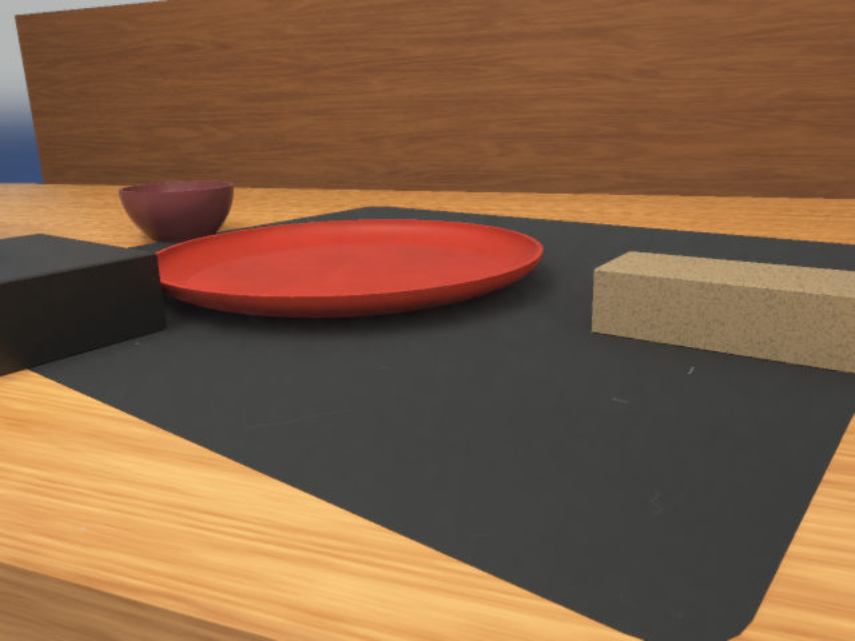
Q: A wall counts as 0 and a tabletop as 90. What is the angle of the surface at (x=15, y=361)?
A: 0 deg
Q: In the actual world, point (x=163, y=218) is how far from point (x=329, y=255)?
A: 14.7 cm
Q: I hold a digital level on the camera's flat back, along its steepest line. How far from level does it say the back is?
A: 74 deg
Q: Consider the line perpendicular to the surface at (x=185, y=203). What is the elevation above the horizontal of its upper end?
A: 11 deg
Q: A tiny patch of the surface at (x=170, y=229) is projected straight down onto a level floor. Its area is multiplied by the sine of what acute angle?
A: 36 deg
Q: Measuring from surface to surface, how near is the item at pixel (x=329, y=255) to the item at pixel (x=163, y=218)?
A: 7.1 cm
